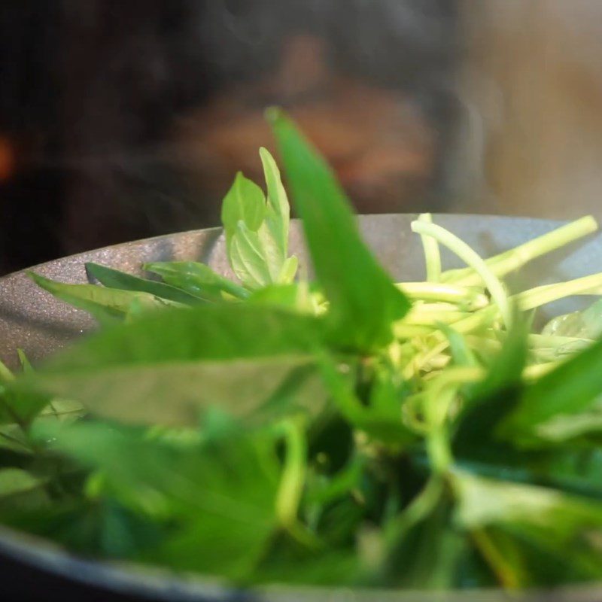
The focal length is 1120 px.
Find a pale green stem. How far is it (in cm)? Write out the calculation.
Pixel: (525, 251)
Opposite edges: (442, 281), (596, 223)
Apparent size = sqrt((596 - 442)^2 + (281 - 223)^2) = 165 px
Real size: about 6.7 cm
Distance = focal length * real size / apparent size = 1120 * 6.7 / 165 = 45.5 cm
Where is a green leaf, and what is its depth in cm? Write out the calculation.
Pixel: (186, 365)
Opposite edges: (12, 385), (319, 342)
Apparent size = sqrt((319 - 12)^2 + (385 - 342)^2) = 310 px
Real size: about 8.0 cm
Distance = focal length * real size / apparent size = 1120 * 8.0 / 310 = 28.9 cm
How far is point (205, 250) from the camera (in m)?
0.507
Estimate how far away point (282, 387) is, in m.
0.300
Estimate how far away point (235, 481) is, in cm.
28.9
